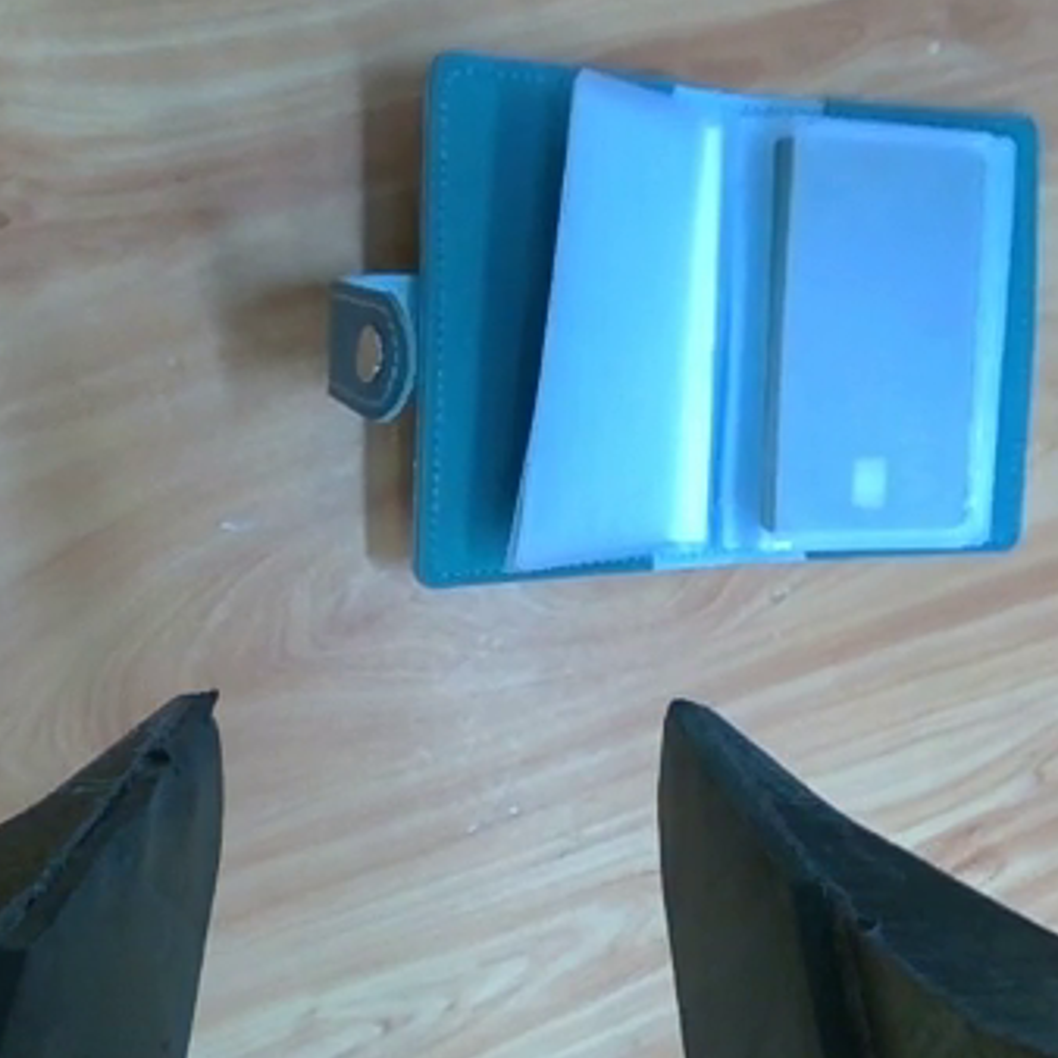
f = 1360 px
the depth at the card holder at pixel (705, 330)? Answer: 11.4in
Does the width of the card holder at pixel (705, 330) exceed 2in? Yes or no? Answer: yes
